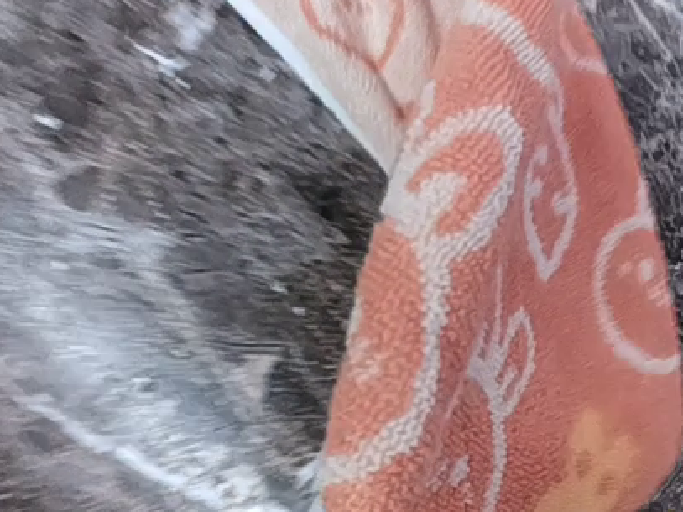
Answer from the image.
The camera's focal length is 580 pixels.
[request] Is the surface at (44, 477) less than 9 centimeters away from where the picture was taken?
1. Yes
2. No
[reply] 2.
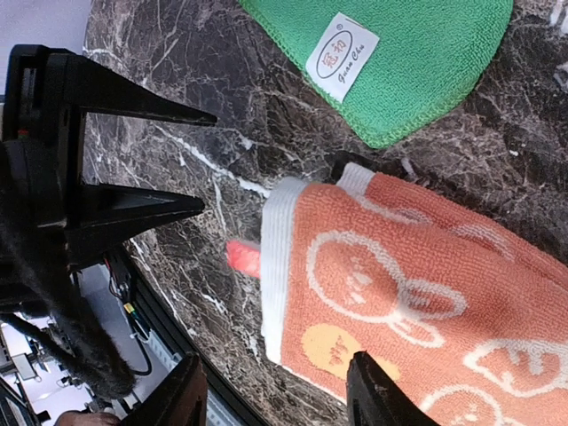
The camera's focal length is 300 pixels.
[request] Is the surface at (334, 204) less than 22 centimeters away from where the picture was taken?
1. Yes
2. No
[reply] 1.
